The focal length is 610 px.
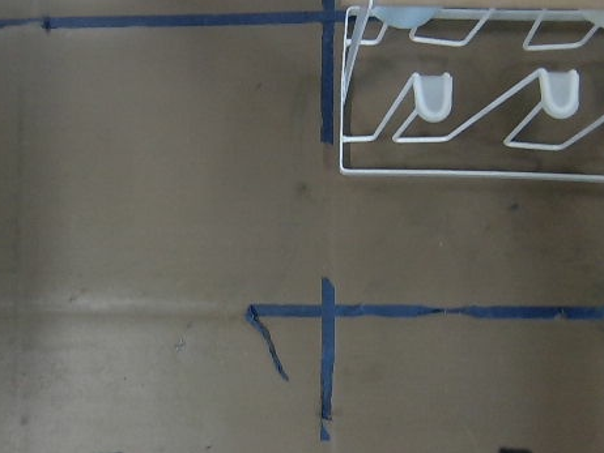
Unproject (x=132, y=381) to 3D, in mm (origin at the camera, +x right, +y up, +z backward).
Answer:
(-136, -125, -477)

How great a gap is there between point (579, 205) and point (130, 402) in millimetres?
386

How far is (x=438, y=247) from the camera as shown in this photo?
19.10 inches

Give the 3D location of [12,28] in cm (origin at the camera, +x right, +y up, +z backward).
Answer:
(-24.3, 16.7, -50.1)

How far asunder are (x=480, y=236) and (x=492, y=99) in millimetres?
109

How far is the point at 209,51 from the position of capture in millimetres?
499

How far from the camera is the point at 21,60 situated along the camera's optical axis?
498 mm

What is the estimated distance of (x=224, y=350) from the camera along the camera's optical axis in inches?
18.84

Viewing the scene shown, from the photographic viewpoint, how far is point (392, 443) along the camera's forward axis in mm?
472

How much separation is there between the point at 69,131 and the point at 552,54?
15.43 inches

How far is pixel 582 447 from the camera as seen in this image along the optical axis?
0.472m

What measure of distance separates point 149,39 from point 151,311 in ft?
0.733

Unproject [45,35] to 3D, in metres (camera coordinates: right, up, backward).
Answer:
(-0.214, 0.159, -0.500)

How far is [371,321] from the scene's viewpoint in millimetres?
480

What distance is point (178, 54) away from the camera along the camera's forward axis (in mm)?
499

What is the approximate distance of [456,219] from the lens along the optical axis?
0.487 meters

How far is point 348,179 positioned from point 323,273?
78 mm

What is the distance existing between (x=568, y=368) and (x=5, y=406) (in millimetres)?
446
